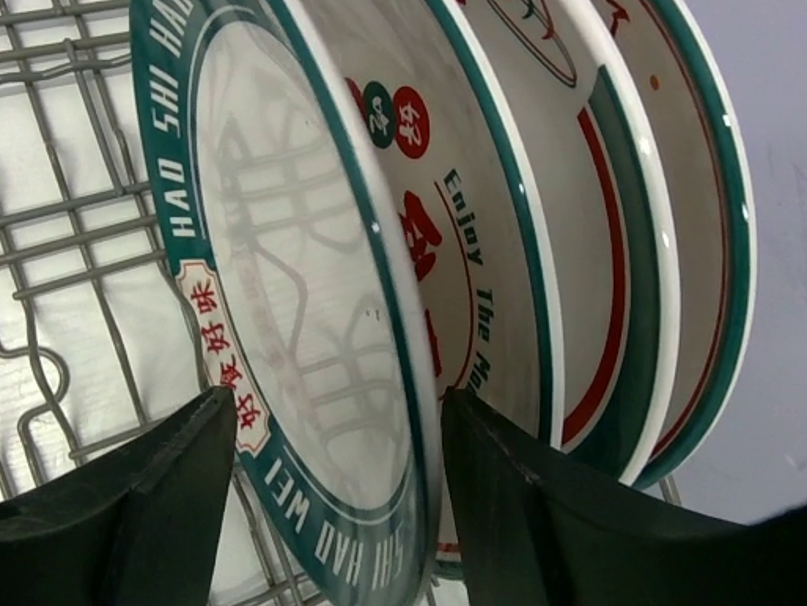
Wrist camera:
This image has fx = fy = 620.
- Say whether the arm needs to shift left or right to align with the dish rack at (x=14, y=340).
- The dish rack at (x=14, y=340)? left.
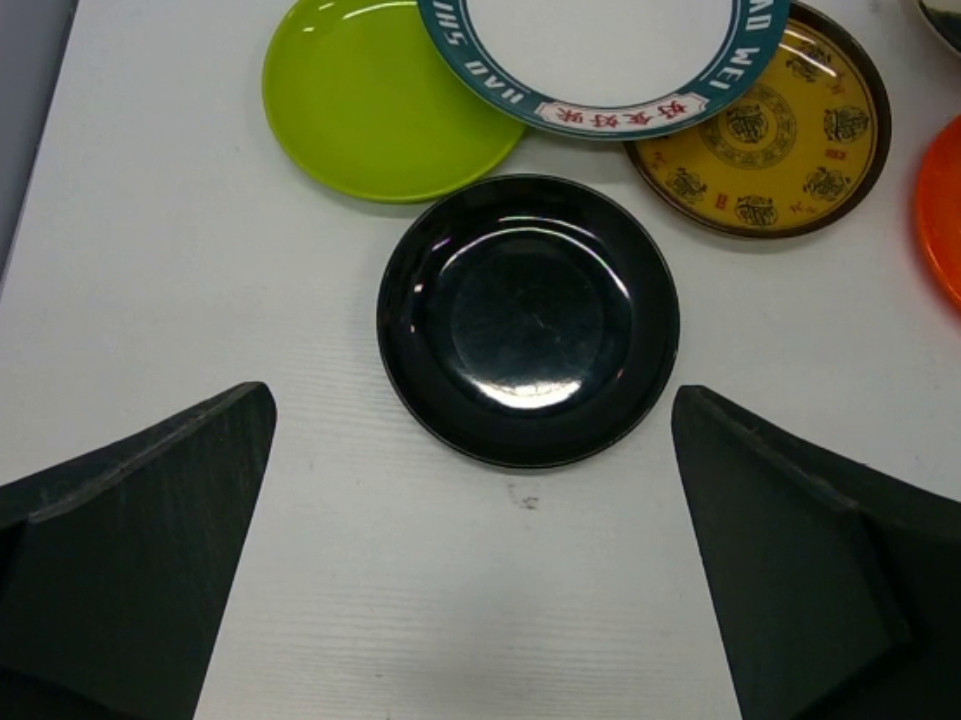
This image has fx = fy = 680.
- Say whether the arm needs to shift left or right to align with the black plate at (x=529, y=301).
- The black plate at (x=529, y=301)? right.
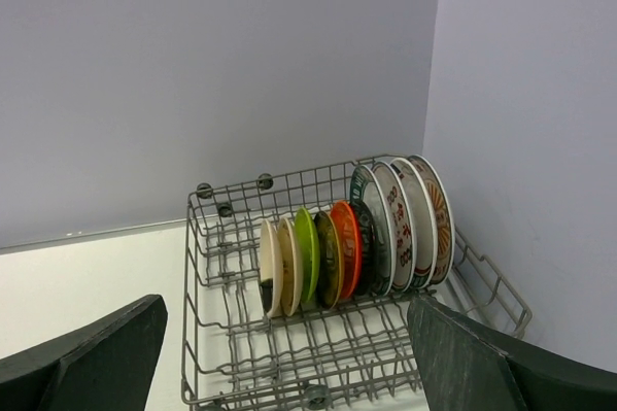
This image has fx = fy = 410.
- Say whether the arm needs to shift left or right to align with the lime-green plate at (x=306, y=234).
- The lime-green plate at (x=306, y=234)? right.
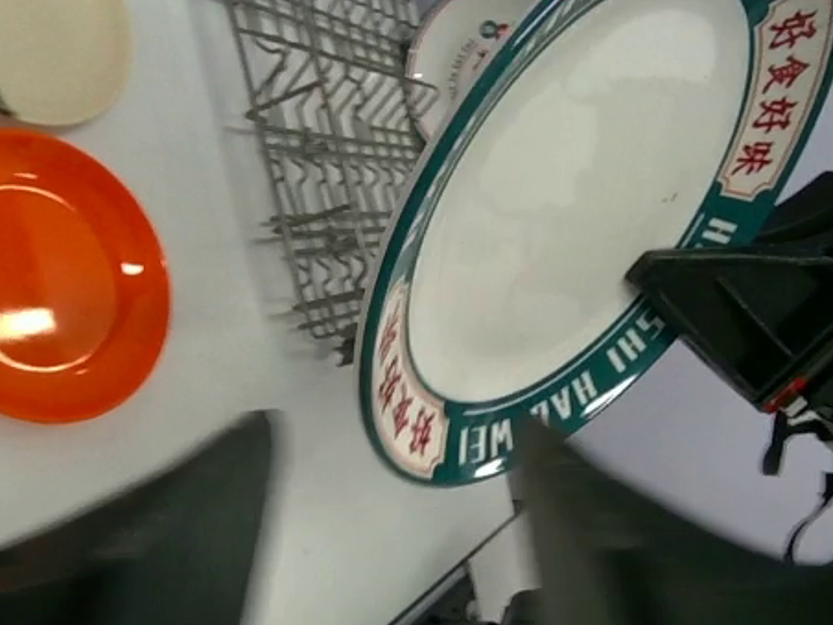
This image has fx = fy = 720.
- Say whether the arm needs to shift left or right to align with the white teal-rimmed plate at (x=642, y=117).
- The white teal-rimmed plate at (x=642, y=117)? right.
